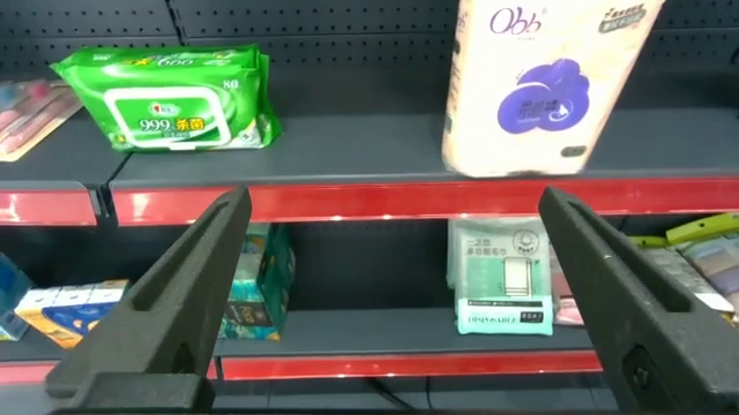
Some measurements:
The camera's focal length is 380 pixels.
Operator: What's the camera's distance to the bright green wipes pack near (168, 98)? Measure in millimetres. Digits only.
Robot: 382
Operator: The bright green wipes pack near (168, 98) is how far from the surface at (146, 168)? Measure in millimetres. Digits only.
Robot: 84
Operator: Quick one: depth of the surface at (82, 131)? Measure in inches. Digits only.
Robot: 18.2
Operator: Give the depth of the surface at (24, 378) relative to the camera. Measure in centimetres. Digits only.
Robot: 66.0
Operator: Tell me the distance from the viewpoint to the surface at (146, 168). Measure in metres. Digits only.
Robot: 0.412
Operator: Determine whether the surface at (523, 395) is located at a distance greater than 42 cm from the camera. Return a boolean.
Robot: true
